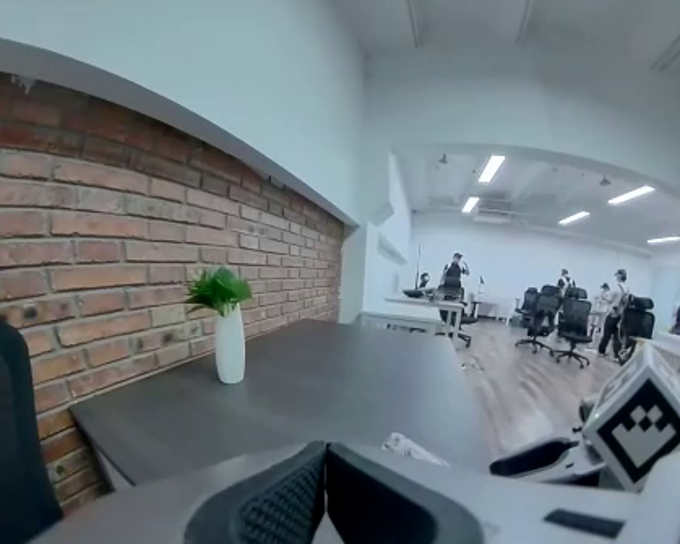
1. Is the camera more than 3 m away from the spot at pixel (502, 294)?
Yes.
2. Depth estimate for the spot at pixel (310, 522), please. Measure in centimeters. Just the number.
6.9
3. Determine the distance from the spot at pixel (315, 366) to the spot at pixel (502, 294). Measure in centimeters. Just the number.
659.2
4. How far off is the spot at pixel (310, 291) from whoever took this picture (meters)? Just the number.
1.489
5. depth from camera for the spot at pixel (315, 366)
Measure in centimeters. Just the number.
68.7
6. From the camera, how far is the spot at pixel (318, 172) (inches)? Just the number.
48.0
